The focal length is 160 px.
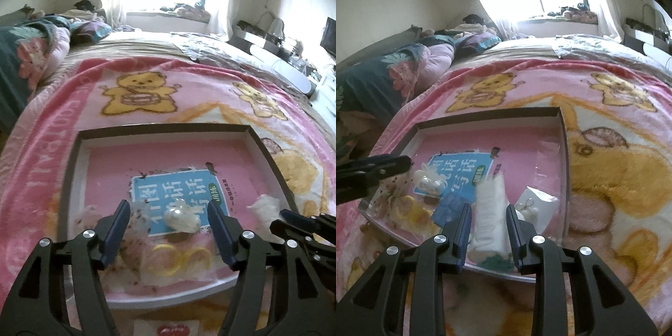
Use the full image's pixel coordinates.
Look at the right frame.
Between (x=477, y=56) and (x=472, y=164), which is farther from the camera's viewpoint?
(x=477, y=56)

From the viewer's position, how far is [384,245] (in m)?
0.164

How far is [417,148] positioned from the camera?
30.5 centimetres

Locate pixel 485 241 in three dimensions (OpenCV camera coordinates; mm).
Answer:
(-11, 50, 98)

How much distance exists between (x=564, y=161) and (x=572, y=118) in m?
0.130

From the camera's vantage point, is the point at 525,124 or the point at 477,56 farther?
the point at 477,56

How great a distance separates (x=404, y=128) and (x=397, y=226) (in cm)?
32.6

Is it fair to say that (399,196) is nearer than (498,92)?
Yes

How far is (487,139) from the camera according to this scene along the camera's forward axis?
0.859 feet

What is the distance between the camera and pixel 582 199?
6.51 inches

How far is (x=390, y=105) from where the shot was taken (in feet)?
1.246

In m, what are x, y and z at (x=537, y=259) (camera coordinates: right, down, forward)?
(0.017, 0.043, 0.066)

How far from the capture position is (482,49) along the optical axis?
0.927 meters

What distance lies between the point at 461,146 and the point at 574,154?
0.186 m

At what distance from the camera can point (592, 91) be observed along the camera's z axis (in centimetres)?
30.1

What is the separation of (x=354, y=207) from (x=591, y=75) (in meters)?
0.715

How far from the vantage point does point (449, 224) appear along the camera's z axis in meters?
0.091
